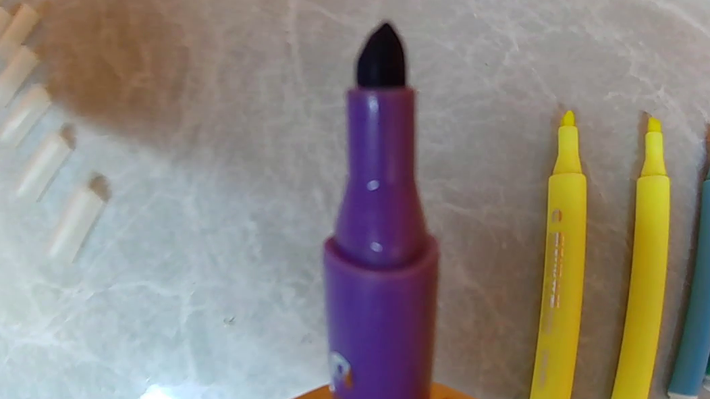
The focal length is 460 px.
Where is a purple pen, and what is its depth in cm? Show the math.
Position in the image: (382, 254)
Opposite edges: (324, 253), (437, 253)
Size in the image = 437 - 324 = 113 px
Real size: about 1.3 cm
Depth = focal length * real size / size in the image = 460 * 1.3 / 113 = 5.3 cm
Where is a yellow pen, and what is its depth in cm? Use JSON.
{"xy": [568, 187], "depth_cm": 15.3}
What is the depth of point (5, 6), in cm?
21.3
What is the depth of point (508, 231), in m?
0.16
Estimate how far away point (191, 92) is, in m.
0.18
